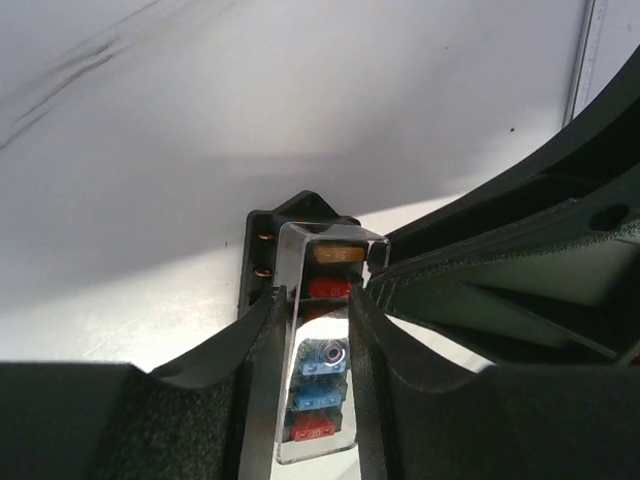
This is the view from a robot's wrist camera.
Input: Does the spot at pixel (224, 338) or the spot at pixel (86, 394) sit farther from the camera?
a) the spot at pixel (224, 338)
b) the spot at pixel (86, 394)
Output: a
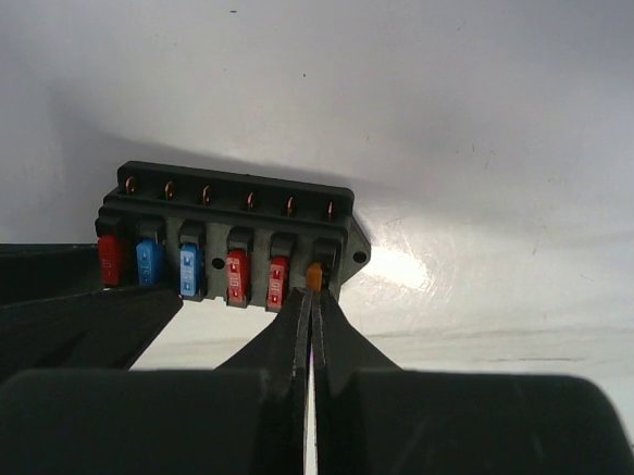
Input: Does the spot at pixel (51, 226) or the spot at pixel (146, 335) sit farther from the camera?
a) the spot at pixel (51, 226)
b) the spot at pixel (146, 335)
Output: a
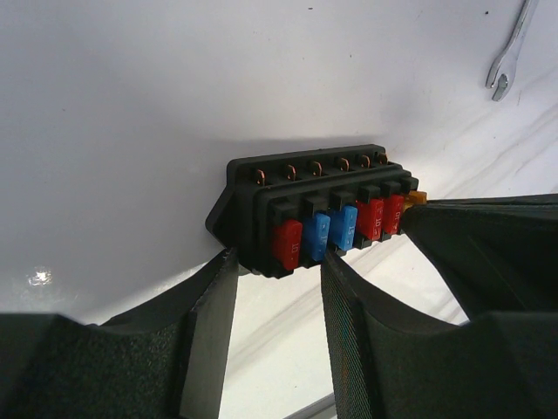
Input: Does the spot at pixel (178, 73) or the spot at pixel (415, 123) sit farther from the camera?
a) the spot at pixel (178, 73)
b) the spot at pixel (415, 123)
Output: b
